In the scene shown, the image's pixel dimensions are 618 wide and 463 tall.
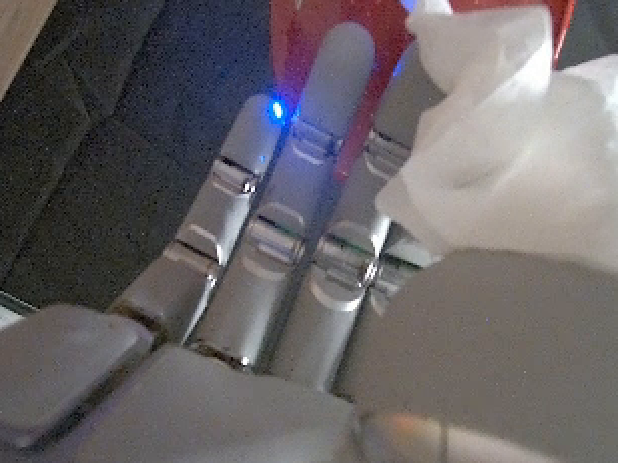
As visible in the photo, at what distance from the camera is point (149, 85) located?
0.586 m

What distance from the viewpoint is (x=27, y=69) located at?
0.580 m

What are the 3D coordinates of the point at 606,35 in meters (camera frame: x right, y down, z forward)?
(0.355, -0.213, 0.540)

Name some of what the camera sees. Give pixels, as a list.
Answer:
- cloth (528, 139)

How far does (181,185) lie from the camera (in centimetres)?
65.7

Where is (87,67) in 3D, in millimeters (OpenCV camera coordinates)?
(-270, -182, 577)

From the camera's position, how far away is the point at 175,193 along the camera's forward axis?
2.178 feet

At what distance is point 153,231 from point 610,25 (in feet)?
2.153

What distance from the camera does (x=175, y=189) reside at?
660 millimetres

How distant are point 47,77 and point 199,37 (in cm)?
20.0

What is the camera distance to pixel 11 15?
0.450 metres

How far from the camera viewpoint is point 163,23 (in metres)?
0.551

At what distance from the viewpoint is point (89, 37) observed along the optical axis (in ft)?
1.840
